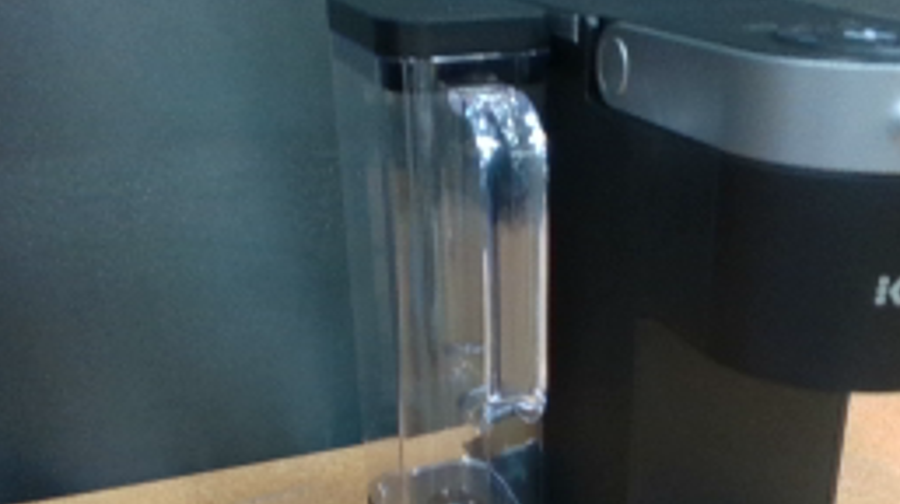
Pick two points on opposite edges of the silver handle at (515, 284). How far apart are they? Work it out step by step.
Physical size ≈ 14.4 cm
Edge pixels: (493, 84), (530, 418)
Size in pixels = √((530 − 493)² + (418 − 84)²) = 336 px
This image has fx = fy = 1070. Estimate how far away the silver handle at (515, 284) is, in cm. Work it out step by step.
Distance from the camera = focal length × physical size ÷ size in pixels = 1070 × 14.4 ÷ 336 = 45.9 cm
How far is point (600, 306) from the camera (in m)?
0.471
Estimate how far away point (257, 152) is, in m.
0.637
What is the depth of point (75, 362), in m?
0.651
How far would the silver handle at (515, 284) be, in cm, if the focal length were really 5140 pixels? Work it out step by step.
Distance from the camera = focal length × physical size ÷ size in pixels = 5140 × 14.4 ÷ 336 = 220.3 cm
